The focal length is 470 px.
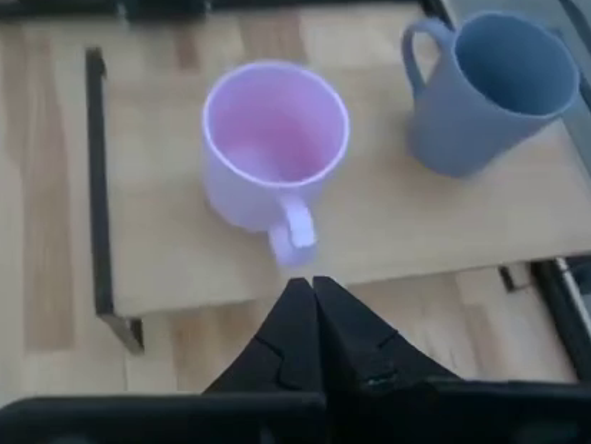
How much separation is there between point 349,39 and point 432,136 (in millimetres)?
320

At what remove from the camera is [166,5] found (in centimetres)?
56.6

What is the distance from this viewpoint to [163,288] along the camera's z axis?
30.8 cm

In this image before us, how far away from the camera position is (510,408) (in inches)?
1.50

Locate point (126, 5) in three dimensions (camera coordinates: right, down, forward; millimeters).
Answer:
(-208, -266, 549)

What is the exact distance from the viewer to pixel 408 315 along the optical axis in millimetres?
495

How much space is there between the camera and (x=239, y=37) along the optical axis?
1.938 feet

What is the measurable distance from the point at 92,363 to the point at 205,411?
0.434 m

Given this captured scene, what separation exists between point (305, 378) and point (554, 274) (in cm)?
54.2

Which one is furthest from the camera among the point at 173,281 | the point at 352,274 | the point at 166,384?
the point at 166,384

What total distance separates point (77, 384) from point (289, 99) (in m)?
0.313

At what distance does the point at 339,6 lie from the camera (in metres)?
0.647

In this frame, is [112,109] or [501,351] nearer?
[112,109]

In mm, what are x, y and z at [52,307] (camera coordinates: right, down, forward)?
(-231, 81, 423)

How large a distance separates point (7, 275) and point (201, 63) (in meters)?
0.326

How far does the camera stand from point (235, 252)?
1.074 ft

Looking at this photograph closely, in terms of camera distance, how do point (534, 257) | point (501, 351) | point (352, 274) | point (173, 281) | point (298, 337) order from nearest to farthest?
point (298, 337)
point (173, 281)
point (352, 274)
point (534, 257)
point (501, 351)

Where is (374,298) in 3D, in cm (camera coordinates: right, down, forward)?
(8.1, 8.0, 49.5)

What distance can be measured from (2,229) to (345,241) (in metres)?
0.342

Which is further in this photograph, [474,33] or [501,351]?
[501,351]

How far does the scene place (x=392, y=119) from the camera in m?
0.402

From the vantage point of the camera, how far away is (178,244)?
1.054ft

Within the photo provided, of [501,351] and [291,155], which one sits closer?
[291,155]
